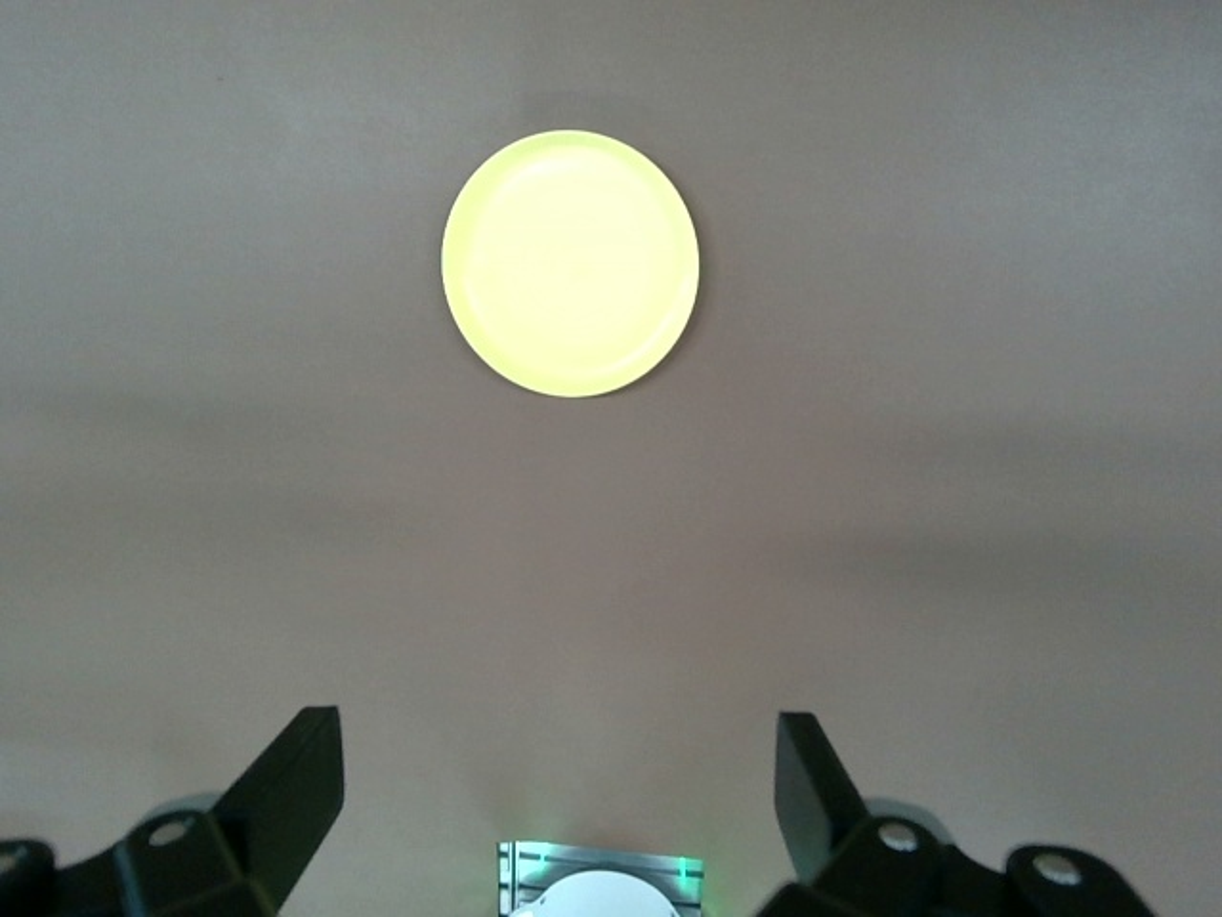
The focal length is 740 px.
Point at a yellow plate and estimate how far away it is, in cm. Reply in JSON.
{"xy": [569, 256], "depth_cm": 54.0}
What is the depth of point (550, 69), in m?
0.508
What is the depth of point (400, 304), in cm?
56.3
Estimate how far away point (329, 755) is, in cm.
14.4
